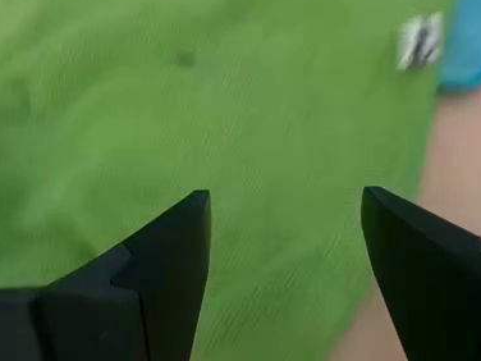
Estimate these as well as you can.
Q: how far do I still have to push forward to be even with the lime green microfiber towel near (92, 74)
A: About 0.086 m, forward only.
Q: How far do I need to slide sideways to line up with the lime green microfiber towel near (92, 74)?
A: From here, 0.079 m to the left.
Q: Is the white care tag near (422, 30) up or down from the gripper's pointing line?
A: Go up.
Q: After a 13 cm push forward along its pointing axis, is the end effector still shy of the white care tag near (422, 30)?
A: no
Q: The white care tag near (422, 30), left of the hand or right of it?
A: Pretty sure it's right.
